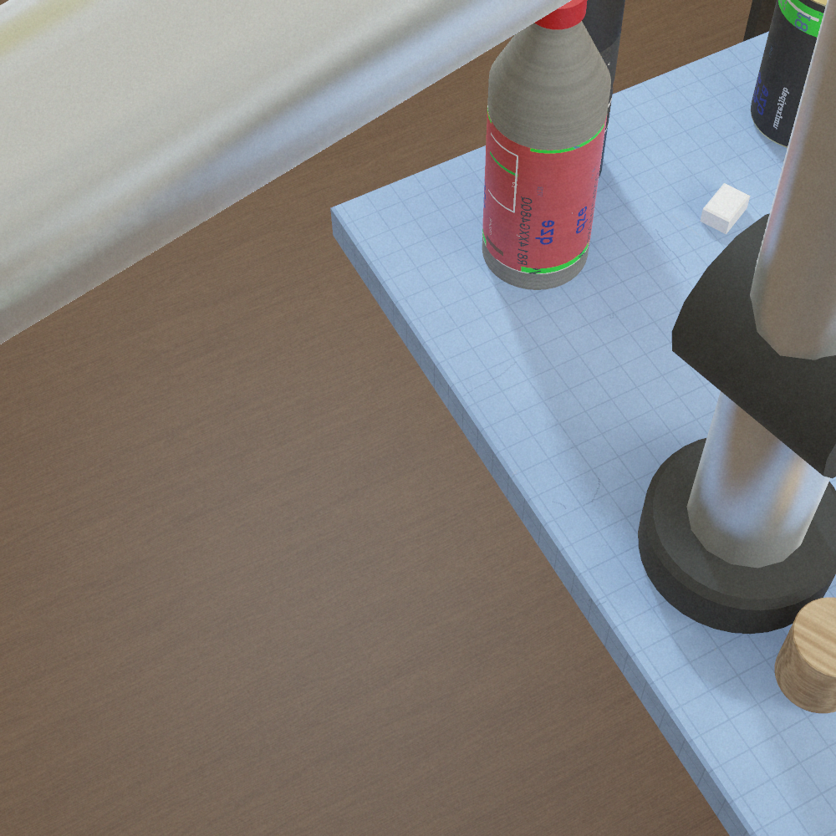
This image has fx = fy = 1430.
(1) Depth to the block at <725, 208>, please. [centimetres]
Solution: approx. 86.9 centimetres
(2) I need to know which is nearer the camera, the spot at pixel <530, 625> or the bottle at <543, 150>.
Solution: the bottle at <543, 150>
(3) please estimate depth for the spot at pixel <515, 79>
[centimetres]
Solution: approx. 73.5 centimetres
